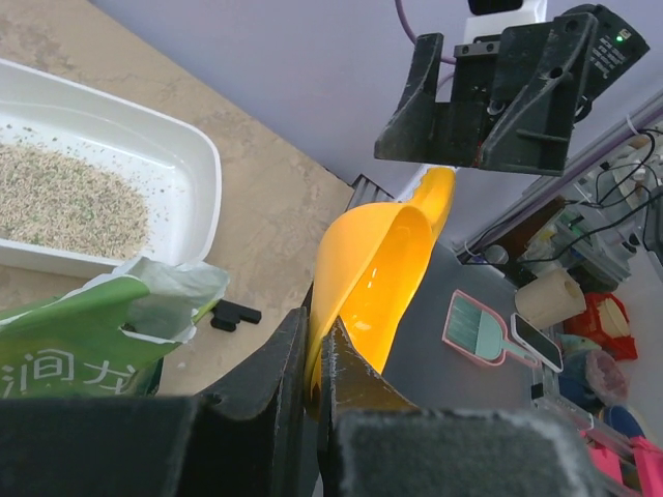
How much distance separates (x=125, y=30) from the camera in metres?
0.79

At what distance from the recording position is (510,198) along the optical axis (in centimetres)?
83.5

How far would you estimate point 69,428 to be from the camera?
32mm

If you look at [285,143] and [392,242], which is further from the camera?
[285,143]

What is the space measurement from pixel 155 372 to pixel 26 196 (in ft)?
1.05

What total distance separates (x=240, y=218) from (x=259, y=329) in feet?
0.66

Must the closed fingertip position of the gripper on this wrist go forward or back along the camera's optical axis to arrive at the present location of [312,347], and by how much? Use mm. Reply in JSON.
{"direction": "back", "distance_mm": 44}

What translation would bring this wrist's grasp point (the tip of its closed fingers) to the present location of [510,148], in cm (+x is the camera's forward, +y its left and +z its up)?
(9.4, -11.2, 8.7)

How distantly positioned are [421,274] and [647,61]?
0.68 m

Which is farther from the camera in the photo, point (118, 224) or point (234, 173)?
point (234, 173)

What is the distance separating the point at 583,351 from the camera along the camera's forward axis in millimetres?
2059

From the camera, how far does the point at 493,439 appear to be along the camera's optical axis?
0.03 m

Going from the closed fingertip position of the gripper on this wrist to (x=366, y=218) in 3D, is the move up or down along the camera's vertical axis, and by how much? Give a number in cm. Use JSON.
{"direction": "up", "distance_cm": 3.9}

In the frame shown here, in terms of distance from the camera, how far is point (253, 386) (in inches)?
3.10

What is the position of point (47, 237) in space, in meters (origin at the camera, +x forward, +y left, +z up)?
(0.495, 0.361, 0.018)

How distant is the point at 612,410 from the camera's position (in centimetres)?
190.4

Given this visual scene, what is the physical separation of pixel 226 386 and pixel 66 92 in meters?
0.65

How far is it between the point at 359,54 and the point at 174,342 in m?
0.65

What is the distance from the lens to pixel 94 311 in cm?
22.0

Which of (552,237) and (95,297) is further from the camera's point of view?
(552,237)

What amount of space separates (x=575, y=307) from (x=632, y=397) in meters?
1.94

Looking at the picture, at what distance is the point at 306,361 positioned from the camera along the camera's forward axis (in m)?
0.10

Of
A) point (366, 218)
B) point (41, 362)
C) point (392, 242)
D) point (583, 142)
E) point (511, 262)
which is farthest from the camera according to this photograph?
point (511, 262)

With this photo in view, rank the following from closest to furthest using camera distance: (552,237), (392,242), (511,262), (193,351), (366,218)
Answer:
(366,218) < (392,242) < (193,351) < (511,262) < (552,237)

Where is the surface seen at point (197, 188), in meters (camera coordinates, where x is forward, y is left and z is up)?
(0.641, 0.224, 0.100)

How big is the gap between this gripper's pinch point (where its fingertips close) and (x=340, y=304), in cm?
2.3

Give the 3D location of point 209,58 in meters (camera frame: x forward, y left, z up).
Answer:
(0.827, 0.265, 0.399)
